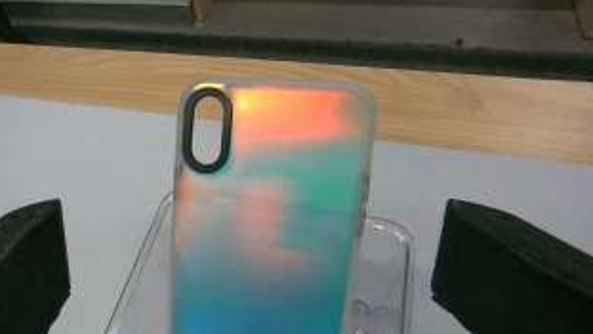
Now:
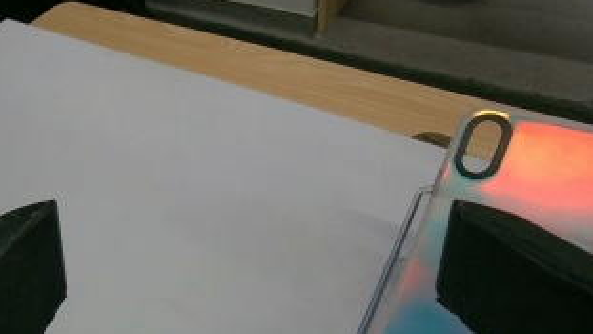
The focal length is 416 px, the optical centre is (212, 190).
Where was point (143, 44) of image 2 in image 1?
out of view
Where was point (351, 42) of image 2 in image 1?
[232, 25]
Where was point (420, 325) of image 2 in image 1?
out of view
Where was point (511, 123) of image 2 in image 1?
[228, 93]
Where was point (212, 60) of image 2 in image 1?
[19, 73]
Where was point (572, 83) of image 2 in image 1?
[437, 27]
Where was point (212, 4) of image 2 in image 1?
[85, 11]
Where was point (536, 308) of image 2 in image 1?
on the gripper
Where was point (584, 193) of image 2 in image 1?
[325, 164]
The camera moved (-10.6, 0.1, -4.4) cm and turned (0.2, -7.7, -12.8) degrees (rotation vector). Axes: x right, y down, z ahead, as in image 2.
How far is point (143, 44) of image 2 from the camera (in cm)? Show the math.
Match in image 1: out of view, so can't triangulate
Depth by eye ~ 51.3 cm
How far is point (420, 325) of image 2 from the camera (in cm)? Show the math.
Match in image 1: out of view, so can't triangulate
Depth by eye ~ 21.2 cm
